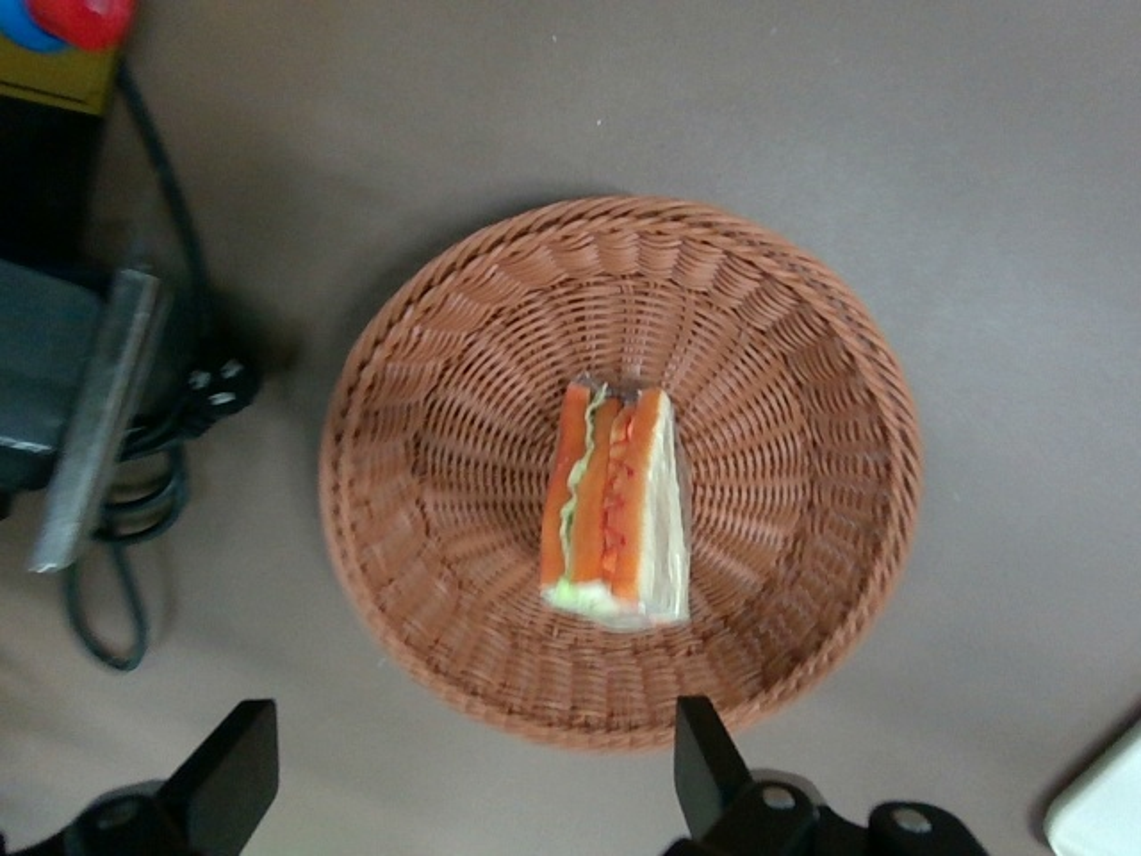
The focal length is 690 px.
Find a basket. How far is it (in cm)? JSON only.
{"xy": [667, 293], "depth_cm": 34.9}
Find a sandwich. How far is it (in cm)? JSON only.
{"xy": [615, 539], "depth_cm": 27.6}
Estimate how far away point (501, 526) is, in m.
0.388
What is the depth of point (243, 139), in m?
0.338
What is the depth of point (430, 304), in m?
0.309
